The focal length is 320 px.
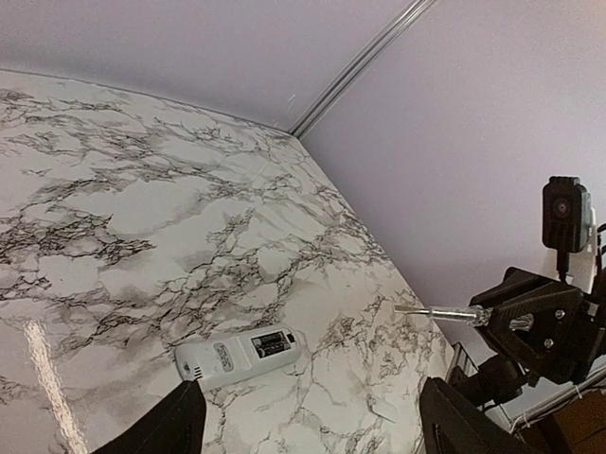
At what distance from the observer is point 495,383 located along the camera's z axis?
0.443 m

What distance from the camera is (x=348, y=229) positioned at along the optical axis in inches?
27.17

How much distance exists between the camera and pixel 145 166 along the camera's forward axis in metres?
0.372

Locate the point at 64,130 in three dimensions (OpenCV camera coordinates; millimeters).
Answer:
(-302, -128, 302)

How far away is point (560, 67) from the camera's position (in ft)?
1.707

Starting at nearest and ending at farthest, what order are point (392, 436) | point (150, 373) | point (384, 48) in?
point (150, 373), point (392, 436), point (384, 48)

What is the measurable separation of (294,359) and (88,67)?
0.538m

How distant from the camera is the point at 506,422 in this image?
600mm

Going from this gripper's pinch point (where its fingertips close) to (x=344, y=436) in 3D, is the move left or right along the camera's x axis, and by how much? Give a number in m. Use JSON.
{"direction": "right", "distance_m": 0.038}

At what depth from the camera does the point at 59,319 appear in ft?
0.623

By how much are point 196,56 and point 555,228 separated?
1.997 feet

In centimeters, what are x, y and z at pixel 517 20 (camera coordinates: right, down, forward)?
(52.2, -53.4, 55.8)

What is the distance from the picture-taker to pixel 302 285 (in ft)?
1.453

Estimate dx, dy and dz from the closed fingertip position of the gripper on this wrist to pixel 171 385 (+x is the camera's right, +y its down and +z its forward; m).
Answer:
(-0.113, 0.072, 0.133)

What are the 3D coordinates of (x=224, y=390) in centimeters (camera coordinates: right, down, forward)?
(-7.5, 14.0, 25.7)

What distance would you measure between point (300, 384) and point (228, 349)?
103 mm

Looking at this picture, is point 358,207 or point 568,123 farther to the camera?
point 358,207

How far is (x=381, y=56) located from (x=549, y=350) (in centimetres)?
82.7

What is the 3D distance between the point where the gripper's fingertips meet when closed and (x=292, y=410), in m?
0.232

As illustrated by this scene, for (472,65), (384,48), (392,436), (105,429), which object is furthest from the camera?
(384,48)

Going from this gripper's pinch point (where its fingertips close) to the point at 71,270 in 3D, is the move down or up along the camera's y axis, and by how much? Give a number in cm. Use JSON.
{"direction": "up", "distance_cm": 2.1}

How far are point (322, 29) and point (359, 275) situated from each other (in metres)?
0.549

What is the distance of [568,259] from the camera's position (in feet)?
0.614

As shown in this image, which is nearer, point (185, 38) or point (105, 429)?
point (105, 429)

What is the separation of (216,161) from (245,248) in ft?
0.581

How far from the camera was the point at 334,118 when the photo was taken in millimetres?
857

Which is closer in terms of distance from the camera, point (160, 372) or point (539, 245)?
point (160, 372)
